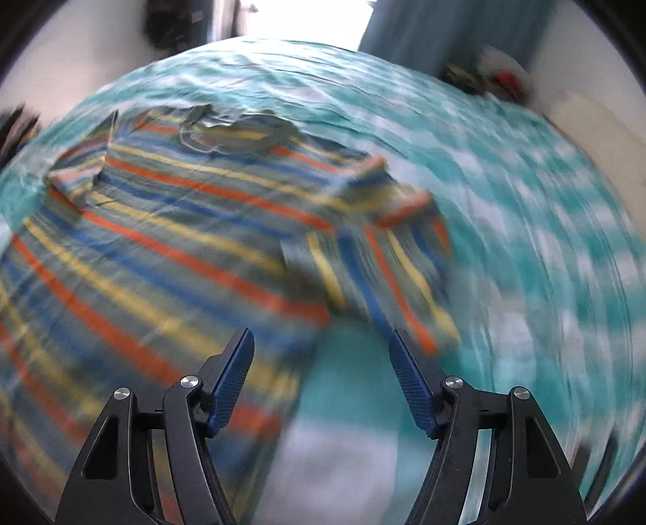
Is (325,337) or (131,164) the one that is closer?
(325,337)

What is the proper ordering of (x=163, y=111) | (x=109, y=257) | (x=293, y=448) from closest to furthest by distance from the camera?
(x=293, y=448), (x=109, y=257), (x=163, y=111)

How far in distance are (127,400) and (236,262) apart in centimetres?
13.3

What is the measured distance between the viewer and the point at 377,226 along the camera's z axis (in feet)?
0.760

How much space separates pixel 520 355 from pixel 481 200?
24.7cm

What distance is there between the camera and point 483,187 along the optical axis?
0.354 meters

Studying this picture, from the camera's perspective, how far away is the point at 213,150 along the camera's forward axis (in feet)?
0.828

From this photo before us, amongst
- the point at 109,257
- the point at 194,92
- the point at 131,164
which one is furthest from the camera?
the point at 194,92

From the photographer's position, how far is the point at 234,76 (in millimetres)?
424

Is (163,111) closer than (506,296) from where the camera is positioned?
No

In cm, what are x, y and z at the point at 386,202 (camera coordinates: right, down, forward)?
(7.1, -6.8, 24.9)

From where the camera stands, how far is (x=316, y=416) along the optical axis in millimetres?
131

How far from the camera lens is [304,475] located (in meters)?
0.105

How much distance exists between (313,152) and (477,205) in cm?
25.2

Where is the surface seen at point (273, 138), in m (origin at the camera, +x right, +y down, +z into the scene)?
(-0.055, -0.156, 0.270)

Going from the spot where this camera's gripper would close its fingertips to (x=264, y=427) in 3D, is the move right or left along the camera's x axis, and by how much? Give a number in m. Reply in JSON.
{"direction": "left", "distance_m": 0.032}

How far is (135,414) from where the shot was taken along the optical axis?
0.054m

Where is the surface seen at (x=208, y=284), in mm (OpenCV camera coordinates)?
(-78, 12, 164)

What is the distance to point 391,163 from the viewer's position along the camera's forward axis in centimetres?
31.4

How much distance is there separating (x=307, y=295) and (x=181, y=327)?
0.091 metres

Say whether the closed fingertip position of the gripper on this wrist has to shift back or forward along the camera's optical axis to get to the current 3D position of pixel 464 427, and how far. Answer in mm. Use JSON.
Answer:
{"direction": "back", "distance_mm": 78}

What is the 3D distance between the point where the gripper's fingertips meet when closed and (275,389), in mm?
45

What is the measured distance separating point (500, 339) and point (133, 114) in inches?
24.45

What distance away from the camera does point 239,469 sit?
98 millimetres

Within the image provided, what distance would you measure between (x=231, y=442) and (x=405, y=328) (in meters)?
0.139

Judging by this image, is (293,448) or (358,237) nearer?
(293,448)

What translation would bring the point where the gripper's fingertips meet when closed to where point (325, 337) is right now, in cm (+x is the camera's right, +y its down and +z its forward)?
(0.3, 1.1, 3.5)
